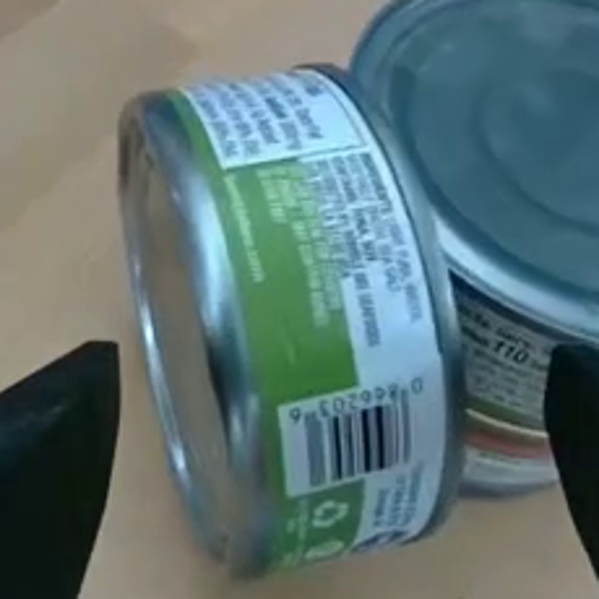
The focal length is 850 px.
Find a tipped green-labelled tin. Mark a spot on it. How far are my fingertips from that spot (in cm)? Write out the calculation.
Where the fingertips would meet: pixel (311, 384), depth ≈ 11.0 cm
Tipped green-labelled tin: pixel (279, 324), depth ≈ 10.9 cm
Ahead = object depth - fingertip depth = 10.9 - 11.0 = -0.1 cm
Right of the fingertips ≈ -0.4 cm
Down from the fingertips ≈ -0.8 cm
Total distance = √(ahead² + right² + down²) = √((-0.1)² + (-0.4)² + (-0.8)²) = 0.9 cm
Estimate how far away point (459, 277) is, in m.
0.121
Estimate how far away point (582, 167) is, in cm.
13.8
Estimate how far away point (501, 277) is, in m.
0.122
